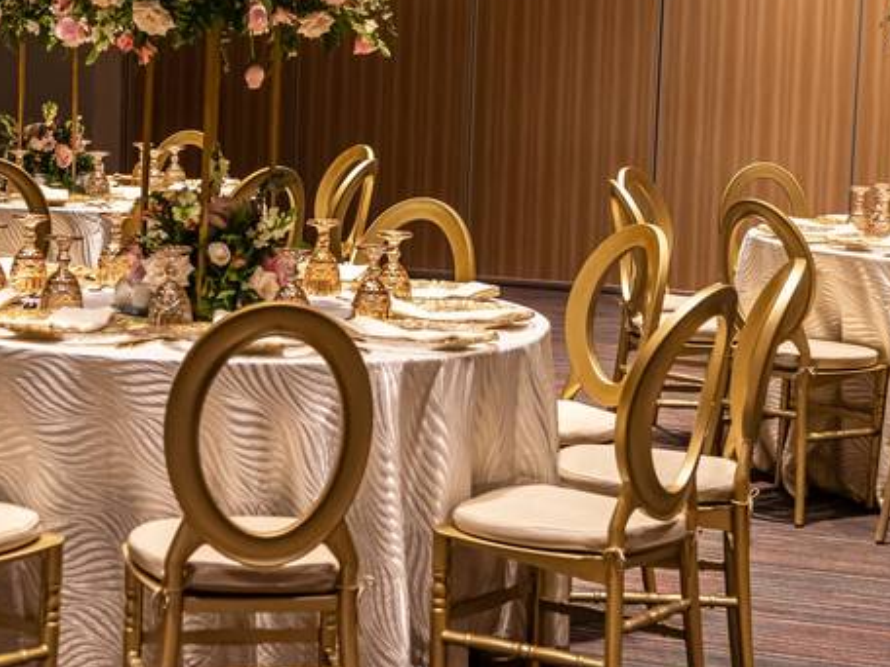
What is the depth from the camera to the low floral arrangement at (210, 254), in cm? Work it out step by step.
Edge pixels: (132, 259), (293, 259)
Real size across the view ≈ 33.8 cm
Size in the image = 293 − 132 = 161 px
Focal length ≈ 1980 px
Distance from the camera = focal length × real size / size in the image = 1980 × 33.8 / 161 = 415.7 cm
